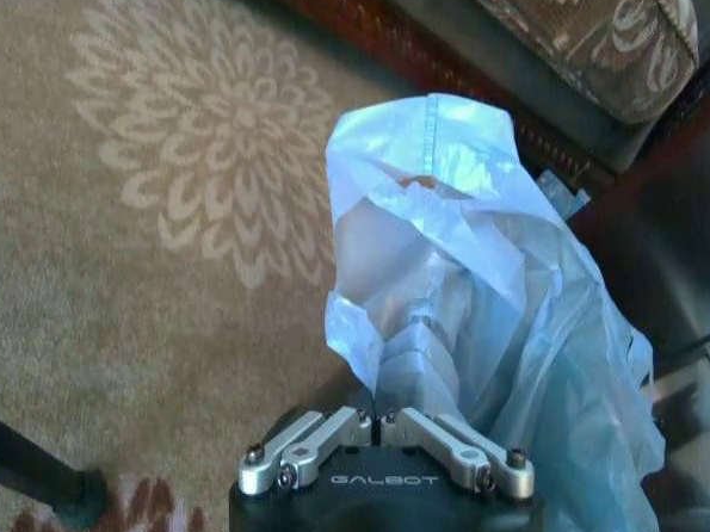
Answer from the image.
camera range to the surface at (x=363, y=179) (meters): 0.27
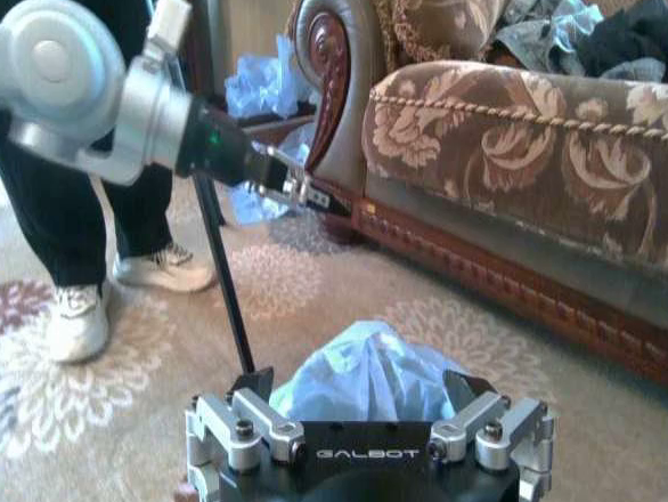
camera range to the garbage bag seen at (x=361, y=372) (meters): 0.43
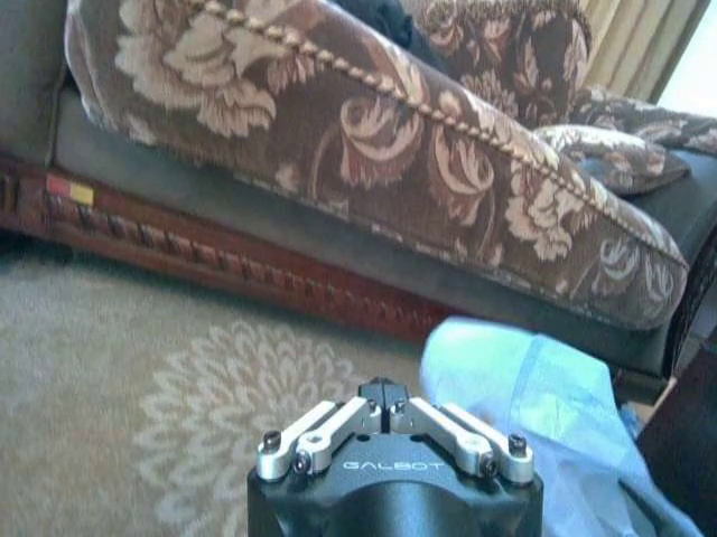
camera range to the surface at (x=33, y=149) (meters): 0.51
